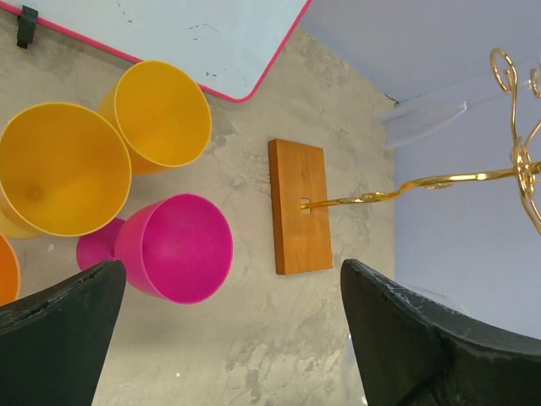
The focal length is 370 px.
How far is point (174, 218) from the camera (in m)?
0.328
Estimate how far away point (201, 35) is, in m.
0.424
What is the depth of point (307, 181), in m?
0.611
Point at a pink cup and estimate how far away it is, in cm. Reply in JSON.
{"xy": [171, 244], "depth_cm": 35.4}
